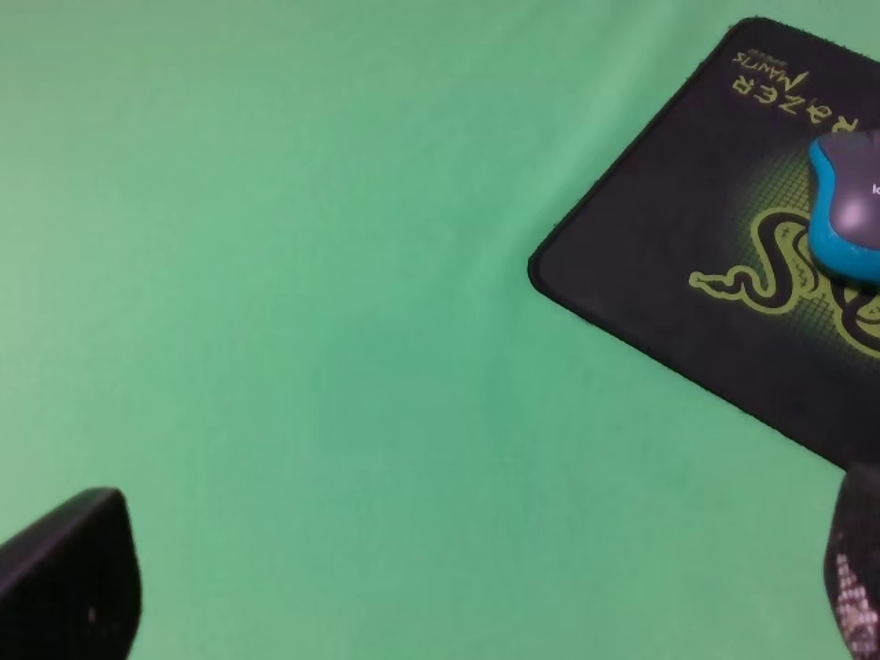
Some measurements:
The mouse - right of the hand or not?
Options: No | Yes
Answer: Yes
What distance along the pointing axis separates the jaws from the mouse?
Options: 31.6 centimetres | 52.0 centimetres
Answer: 31.6 centimetres
